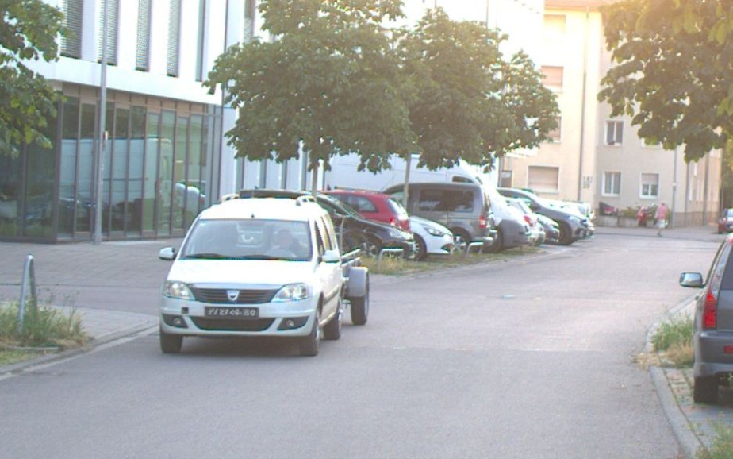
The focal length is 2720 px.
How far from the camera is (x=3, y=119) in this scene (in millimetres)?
28582

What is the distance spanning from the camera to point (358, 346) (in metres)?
30.8

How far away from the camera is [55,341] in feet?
94.0

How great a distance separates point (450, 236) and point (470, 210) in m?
5.00

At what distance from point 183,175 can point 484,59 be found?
1221 cm

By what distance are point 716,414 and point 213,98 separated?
146ft

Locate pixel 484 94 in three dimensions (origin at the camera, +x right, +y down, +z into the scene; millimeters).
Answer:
(2764, -3161, 63835)

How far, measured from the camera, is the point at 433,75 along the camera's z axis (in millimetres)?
54919

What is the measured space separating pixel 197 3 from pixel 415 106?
1112 centimetres

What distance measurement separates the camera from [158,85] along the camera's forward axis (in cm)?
6044

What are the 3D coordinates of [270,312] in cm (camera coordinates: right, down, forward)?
(-101, 87, 2867)

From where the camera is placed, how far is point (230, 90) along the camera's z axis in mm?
66970

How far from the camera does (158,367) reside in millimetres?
27181

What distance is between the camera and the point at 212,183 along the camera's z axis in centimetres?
6708

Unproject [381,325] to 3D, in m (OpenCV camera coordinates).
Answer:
(0.19, 1.24, 35.10)

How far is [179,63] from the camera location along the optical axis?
62894 mm
